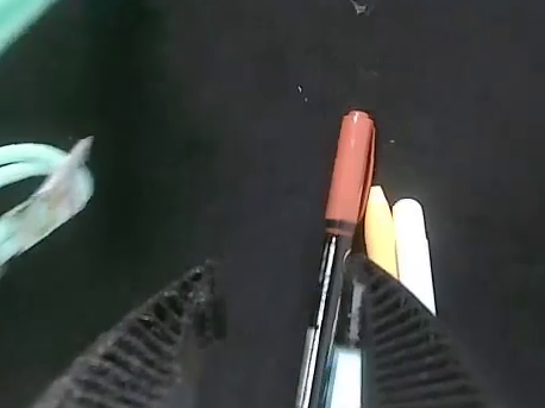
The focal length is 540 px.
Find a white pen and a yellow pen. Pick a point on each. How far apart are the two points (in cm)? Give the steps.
White pen: at (412, 244), depth ≈ 20.0 cm
Yellow pen: at (379, 233), depth ≈ 20.1 cm
Gap across the image ≈ 1.3 cm
Depth gap = 20.1 - 20.0 = 0.1 cm
Straight-line distance = sqrt(gap across the image^2 + depth gap^2) = sqrt(1.3^2 + 0.1^2) = 1.3 cm
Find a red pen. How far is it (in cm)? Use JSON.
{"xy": [349, 184], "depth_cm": 19.8}
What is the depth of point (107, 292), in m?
0.198
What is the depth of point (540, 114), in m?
0.215
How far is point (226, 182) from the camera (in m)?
0.204
